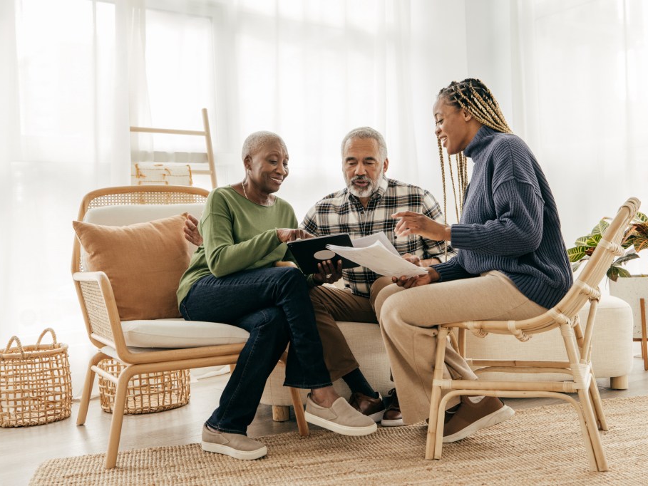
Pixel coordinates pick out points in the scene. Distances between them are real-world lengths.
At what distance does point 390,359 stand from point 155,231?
39.0 inches

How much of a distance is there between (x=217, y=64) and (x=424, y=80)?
1468 mm

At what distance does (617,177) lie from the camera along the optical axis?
3.67 m

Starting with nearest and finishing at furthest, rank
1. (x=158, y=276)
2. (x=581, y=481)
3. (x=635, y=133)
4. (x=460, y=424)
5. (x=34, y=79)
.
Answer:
(x=581, y=481) < (x=460, y=424) < (x=158, y=276) < (x=34, y=79) < (x=635, y=133)

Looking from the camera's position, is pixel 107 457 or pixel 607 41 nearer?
pixel 107 457

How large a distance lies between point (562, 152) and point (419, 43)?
1.15 meters

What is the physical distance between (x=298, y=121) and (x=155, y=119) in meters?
0.83

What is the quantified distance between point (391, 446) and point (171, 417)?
0.94 meters

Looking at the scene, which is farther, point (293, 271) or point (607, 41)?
point (607, 41)

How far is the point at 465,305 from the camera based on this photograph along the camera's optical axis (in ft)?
5.48

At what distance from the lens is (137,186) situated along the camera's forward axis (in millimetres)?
2557

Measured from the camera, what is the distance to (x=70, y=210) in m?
2.94

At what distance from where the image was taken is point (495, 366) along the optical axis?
195 centimetres

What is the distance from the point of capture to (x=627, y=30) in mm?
3585

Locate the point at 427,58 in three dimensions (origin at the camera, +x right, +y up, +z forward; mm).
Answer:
(680, 1217, 4236)

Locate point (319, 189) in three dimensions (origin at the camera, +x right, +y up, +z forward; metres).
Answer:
(-0.03, 0.31, 3.76)

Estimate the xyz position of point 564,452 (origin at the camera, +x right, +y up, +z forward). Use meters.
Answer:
(0.66, -0.57, 1.76)

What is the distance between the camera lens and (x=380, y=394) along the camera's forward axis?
2301mm

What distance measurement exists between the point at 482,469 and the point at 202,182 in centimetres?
225

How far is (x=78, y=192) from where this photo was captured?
9.71ft

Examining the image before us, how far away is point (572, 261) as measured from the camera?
10.3ft

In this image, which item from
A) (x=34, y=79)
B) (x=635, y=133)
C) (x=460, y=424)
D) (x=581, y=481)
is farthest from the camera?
(x=635, y=133)

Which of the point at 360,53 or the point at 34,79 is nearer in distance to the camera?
the point at 34,79
